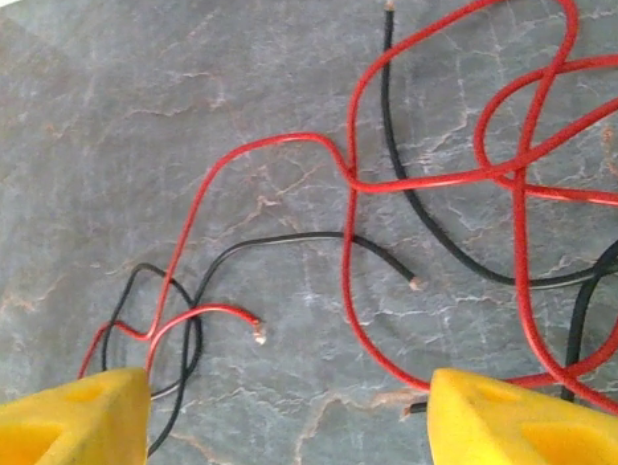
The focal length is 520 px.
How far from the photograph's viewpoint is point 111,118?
0.349 m

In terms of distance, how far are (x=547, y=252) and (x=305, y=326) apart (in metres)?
0.105

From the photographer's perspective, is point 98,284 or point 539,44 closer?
point 539,44

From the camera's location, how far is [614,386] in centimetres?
15.3

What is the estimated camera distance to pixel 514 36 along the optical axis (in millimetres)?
174

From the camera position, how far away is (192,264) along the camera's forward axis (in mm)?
282

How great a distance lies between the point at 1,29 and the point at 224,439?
0.493m

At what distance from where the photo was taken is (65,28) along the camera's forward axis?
410 millimetres

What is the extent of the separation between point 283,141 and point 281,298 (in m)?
0.073

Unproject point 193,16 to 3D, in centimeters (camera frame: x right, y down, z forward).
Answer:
(-6.8, -12.7, 29.3)

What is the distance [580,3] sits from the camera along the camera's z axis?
0.161 m

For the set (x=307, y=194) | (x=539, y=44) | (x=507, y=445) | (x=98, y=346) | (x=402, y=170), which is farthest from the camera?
(x=98, y=346)

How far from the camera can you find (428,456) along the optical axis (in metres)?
0.189

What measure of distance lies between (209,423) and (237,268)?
0.263 feet

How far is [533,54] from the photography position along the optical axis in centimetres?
17.0

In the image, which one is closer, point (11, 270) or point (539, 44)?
point (539, 44)

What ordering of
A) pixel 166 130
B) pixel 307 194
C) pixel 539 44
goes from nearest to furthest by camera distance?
pixel 539 44
pixel 307 194
pixel 166 130

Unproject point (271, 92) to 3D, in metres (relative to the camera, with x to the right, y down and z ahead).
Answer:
(-0.018, -0.068, 0.248)

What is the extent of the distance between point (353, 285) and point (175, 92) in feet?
0.555

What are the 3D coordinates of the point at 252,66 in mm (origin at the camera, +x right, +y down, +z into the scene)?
(-29, -84, 258)

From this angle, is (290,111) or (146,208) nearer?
(290,111)

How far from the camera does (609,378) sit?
0.154 metres

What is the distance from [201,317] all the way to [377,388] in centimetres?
11.0
